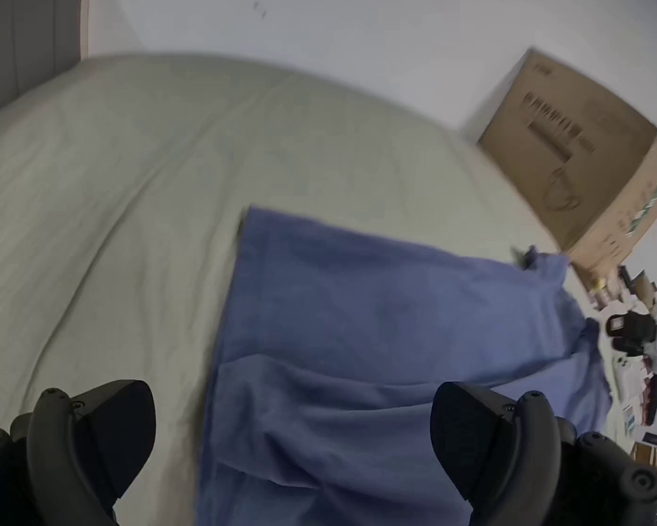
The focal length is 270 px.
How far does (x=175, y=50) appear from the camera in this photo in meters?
0.554

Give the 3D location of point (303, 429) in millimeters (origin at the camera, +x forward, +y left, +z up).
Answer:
(134, 12, -95)

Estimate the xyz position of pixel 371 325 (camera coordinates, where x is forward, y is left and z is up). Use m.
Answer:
(0.200, -0.033, -0.047)

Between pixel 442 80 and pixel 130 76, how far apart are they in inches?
37.01

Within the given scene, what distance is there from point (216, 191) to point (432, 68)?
2.942 ft

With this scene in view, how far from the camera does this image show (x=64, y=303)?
0.116 metres

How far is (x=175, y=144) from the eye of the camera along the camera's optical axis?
0.832 ft

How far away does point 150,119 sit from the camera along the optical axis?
27.3cm

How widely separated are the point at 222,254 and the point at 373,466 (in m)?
0.179

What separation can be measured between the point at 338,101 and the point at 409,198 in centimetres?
36.6

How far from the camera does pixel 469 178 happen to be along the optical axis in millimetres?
535

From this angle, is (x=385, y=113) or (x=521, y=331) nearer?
(x=521, y=331)

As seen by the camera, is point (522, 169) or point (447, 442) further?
point (522, 169)

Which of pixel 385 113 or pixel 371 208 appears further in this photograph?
pixel 385 113

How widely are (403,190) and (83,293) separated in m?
0.374

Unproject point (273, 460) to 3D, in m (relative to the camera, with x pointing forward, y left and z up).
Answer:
(0.116, 0.026, -0.106)

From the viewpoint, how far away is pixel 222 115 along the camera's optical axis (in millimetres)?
331

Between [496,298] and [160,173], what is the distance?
0.398 metres

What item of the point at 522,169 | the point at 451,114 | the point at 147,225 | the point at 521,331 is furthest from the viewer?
the point at 451,114

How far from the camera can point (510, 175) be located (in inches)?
31.22

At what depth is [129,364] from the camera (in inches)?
4.66

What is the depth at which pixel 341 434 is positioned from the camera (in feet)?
0.449

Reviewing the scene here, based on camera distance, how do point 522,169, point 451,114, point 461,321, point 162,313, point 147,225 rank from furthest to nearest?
1. point 451,114
2. point 522,169
3. point 461,321
4. point 147,225
5. point 162,313
